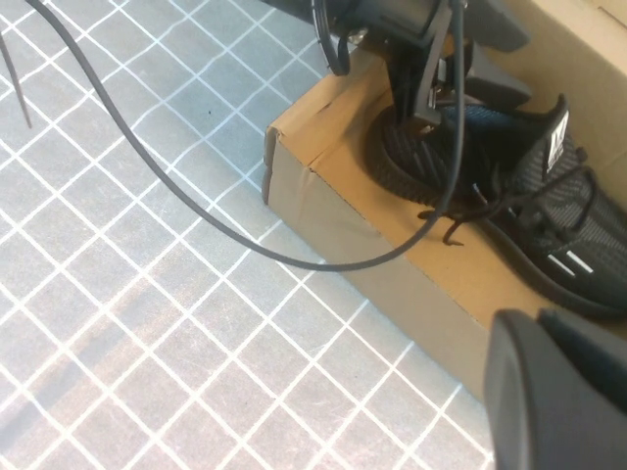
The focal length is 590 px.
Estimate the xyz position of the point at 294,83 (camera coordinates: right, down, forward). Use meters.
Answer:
(-0.010, -0.142, 0.531)

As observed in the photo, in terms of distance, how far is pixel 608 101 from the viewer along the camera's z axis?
1.400ft

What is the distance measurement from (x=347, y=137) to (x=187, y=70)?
154mm

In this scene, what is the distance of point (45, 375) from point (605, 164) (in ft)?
1.498

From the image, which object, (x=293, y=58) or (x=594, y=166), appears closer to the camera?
(x=594, y=166)

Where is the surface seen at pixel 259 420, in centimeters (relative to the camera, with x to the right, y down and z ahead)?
(-3.4, 13.3, 43.8)

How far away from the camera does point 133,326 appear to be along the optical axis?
1.477 feet

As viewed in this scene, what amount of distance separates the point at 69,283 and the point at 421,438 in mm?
293

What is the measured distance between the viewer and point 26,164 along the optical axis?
0.482 m

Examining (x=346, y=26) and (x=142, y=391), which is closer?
(x=346, y=26)

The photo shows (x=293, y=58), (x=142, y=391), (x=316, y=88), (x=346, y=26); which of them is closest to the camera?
(x=346, y=26)

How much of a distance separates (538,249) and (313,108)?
8.15 inches

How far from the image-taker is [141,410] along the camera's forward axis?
432 millimetres

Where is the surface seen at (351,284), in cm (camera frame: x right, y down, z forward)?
(3.7, 3.5, 47.8)

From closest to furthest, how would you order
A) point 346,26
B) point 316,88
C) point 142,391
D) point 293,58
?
point 346,26
point 316,88
point 142,391
point 293,58

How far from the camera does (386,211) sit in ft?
1.612

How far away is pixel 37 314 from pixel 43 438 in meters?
0.090

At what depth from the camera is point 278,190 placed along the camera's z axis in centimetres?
44.2

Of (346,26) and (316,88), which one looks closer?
(346,26)

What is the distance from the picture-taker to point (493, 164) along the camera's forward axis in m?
0.440

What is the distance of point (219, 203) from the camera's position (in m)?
0.488

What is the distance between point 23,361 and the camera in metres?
0.435

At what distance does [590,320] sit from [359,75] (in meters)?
0.269
